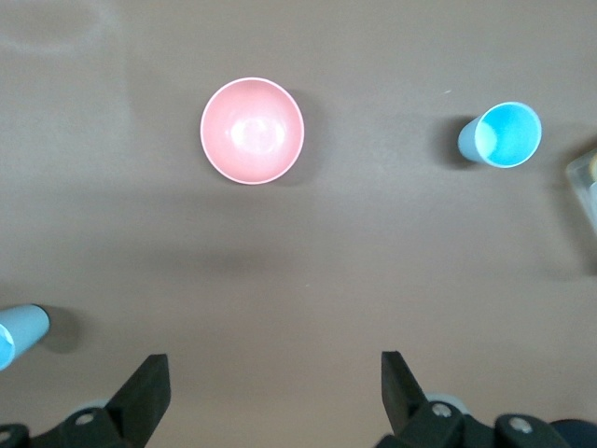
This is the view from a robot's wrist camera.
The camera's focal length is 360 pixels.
What's the depth of the point at column 504, row 115 in this frame? 456 mm
Which sits closer to the camera, the point at column 242, row 394 or the point at column 164, row 401, in this frame? the point at column 164, row 401
please estimate depth for the point at column 427, row 361 555 mm
Could you estimate how far the point at column 580, row 333 is from the camera? 538 mm
